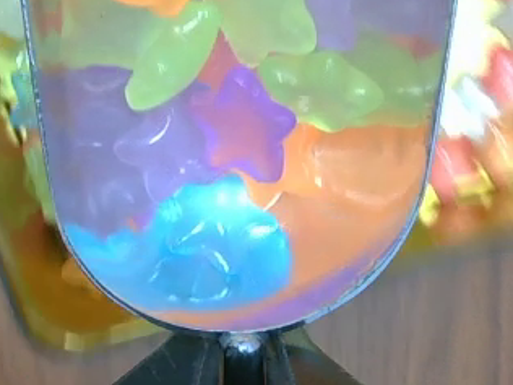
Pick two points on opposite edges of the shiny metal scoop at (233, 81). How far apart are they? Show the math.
True span ~ 6.4 cm
Endpoints: (34, 81), (442, 81)
Span in pixels = 442 - 34 = 408 px
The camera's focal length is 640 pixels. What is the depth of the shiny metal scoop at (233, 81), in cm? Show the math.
Distance from the camera = focal length * true span / span in pixels = 640 * 6.4 / 408 = 10.0 cm
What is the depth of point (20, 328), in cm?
21.4
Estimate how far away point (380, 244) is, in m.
0.106
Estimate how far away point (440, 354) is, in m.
0.225
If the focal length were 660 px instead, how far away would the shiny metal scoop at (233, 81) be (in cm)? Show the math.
Distance from the camera = focal length * true span / span in pixels = 660 * 6.4 / 408 = 10.4 cm
